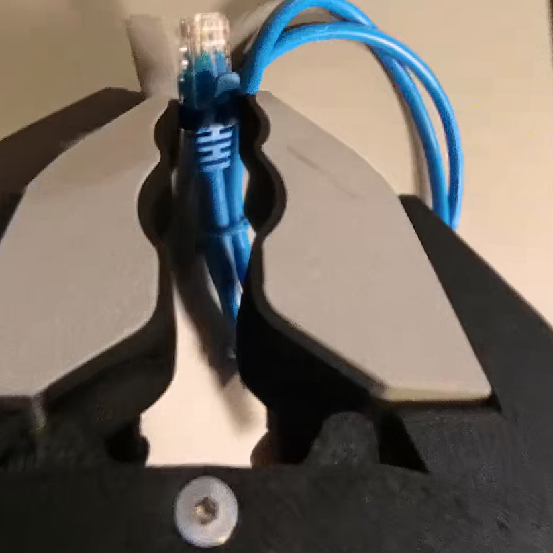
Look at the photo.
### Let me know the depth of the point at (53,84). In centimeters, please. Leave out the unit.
11.7

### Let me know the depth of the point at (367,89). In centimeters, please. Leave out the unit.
20.6

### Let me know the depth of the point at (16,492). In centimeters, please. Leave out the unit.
5.6

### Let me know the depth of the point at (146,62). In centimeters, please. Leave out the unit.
13.4

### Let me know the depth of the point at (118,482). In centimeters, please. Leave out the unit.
5.7

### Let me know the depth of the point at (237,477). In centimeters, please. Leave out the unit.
5.9

